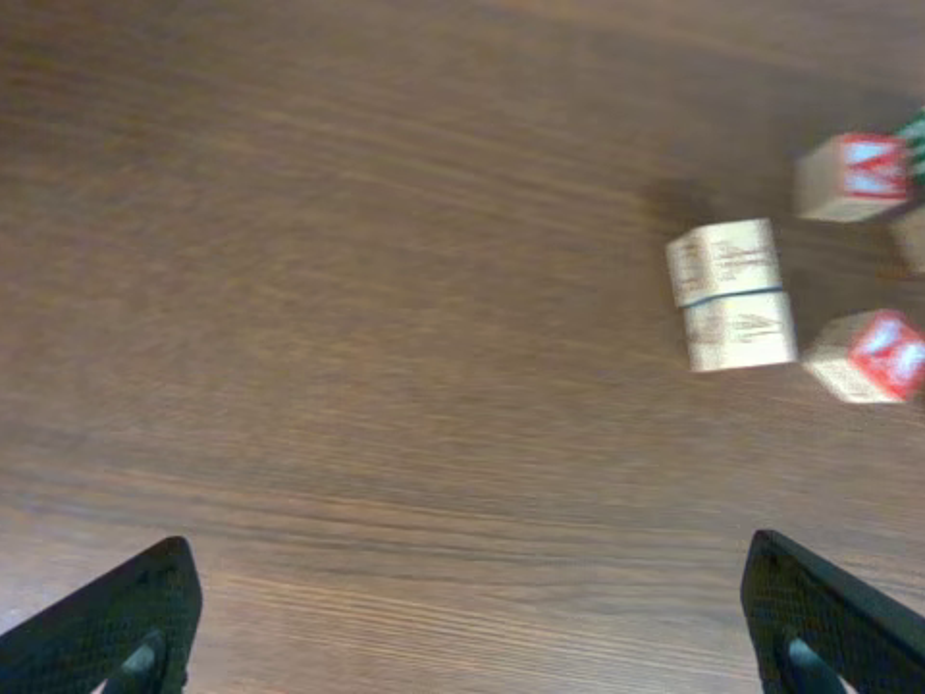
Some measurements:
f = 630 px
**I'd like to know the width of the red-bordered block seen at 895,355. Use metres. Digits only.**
0.035

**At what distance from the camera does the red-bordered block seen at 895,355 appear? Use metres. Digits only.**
0.268

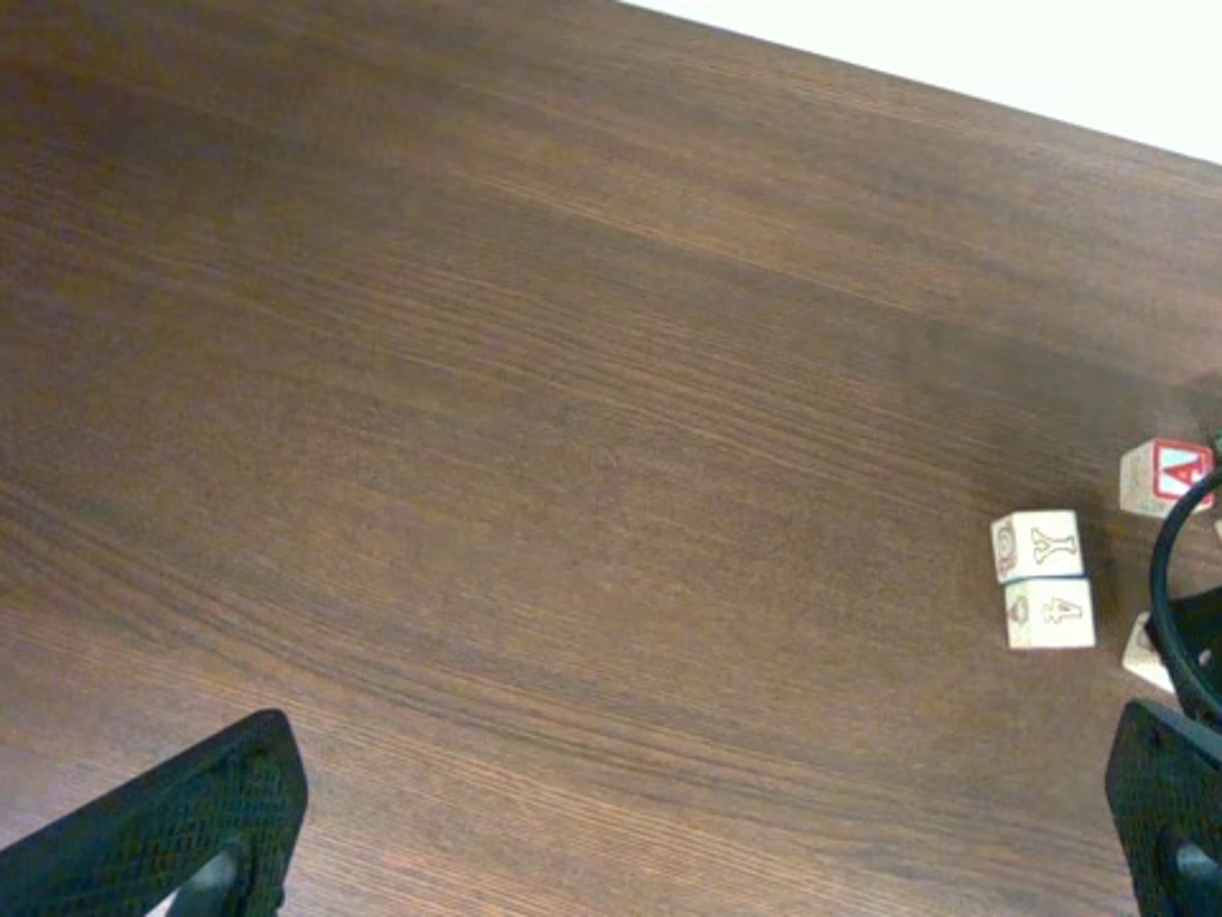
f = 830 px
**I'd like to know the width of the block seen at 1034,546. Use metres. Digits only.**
0.038

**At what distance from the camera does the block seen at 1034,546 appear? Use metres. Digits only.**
0.384

